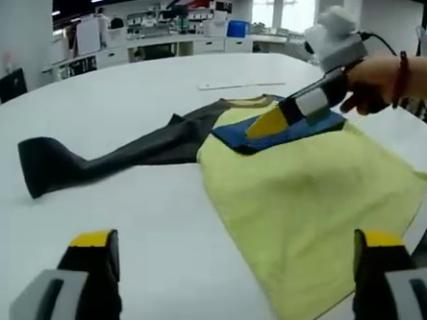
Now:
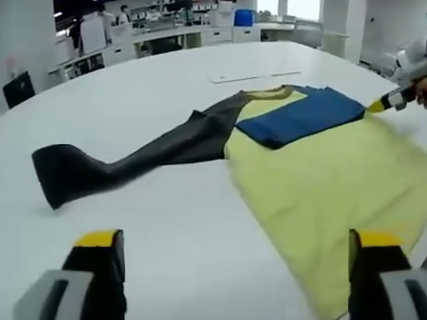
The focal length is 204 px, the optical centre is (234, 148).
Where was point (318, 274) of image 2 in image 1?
[282, 278]
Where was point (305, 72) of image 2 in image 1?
[290, 83]
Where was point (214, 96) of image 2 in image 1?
[198, 102]
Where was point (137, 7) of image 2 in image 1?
[133, 12]
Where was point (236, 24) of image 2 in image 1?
[228, 35]
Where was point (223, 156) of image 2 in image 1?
[195, 160]
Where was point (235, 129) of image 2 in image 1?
[210, 135]
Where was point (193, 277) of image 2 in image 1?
[156, 271]
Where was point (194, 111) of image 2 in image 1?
[174, 115]
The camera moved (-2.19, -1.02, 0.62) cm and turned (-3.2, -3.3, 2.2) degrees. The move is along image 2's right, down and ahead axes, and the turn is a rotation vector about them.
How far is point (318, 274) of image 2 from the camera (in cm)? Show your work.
In image 1: (282, 278)
Lens distortion: too large to triangulate
Estimated depth: about 15.4 cm
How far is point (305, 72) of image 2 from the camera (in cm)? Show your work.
In image 1: (290, 83)
Lens distortion: too large to triangulate
Estimated depth: about 63.0 cm
